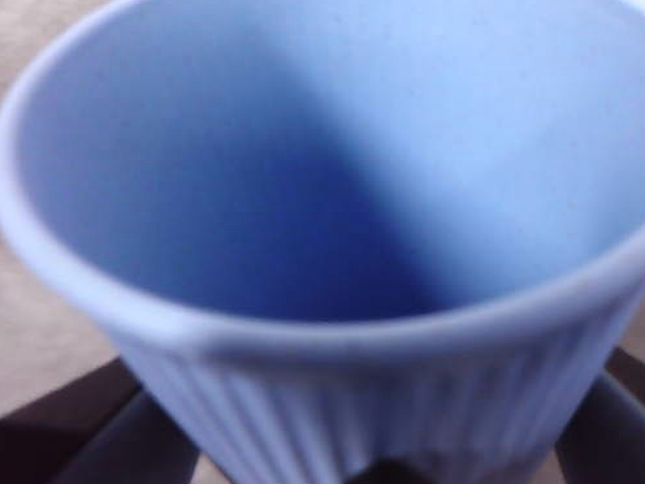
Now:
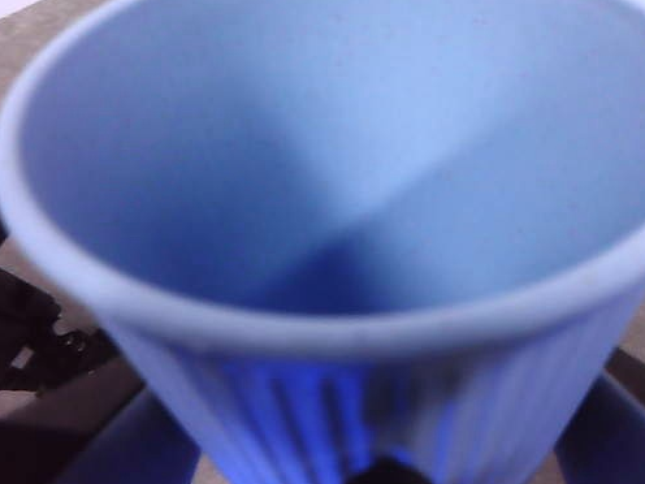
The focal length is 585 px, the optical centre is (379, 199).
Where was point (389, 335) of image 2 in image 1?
moved
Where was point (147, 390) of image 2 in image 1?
on the gripper
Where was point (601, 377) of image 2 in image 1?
on the gripper
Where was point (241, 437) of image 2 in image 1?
on the gripper
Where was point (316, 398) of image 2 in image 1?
on the gripper
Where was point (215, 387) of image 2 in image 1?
on the gripper
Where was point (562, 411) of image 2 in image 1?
on the gripper
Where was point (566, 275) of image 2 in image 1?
on the gripper
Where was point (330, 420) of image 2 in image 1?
on the gripper
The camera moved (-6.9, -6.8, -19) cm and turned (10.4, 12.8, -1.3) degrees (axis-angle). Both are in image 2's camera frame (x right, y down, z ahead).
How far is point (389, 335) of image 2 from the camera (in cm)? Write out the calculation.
Same point in image 1: it moved, so can't triangulate
Depth ≈ 4.8 cm
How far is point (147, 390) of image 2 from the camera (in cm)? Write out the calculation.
Same point in image 1: it moves with the camera, so can't triangulate
Depth ≈ 8.3 cm
